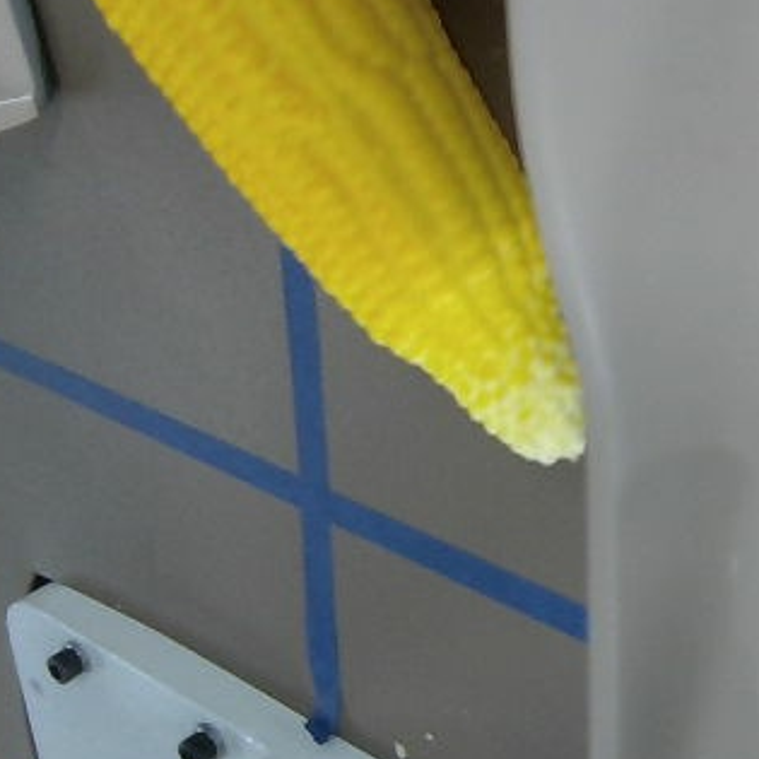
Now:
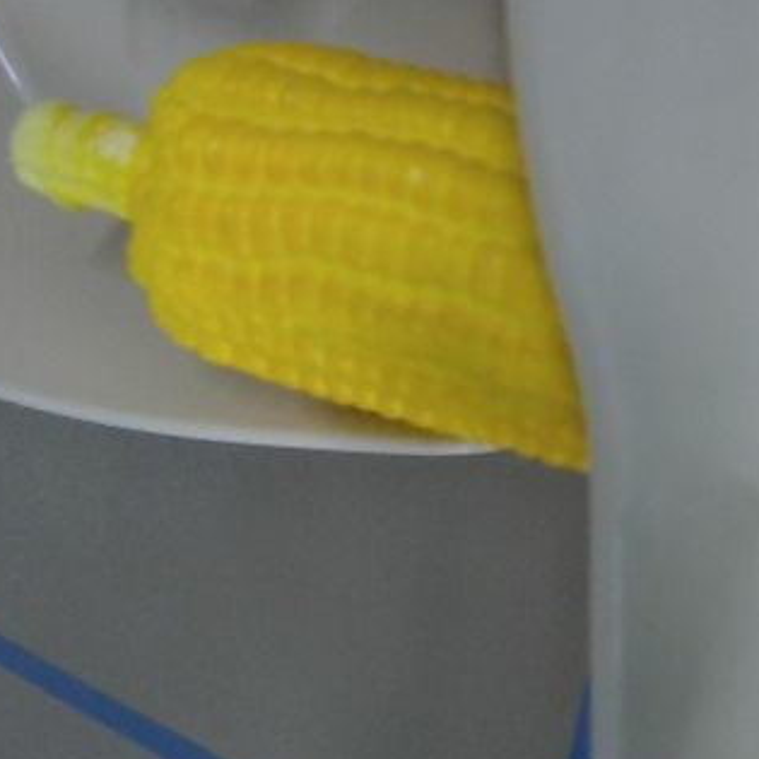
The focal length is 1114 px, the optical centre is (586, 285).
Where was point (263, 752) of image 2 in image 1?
[107, 363]
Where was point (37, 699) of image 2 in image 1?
out of view
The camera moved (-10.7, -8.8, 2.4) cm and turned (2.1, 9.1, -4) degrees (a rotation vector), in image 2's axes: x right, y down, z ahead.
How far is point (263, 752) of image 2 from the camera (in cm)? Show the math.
Match in image 1: (107, 363)
Lens distortion: small
Without the rotation = (107, 363) rotated by (-2.1, -9.1, 4) degrees = (-128, 370)
Disparity in x = -128 − 263 = -391 px
Pixels from centre = -128 − 586 = -714 px
Depth = (focal length × move right − pixels from centre × move ahead) / disparity = (1114 × (-10.7) − (-714) × 2.4) / (-391) = (-11919.8 − (-1713.6)) / (-391) = -10206.2 / (-391) = 26.1 cm
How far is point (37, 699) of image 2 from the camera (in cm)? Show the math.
Match in image 1: out of view, so can't triangulate
Estimated depth ≈ 29.4 cm
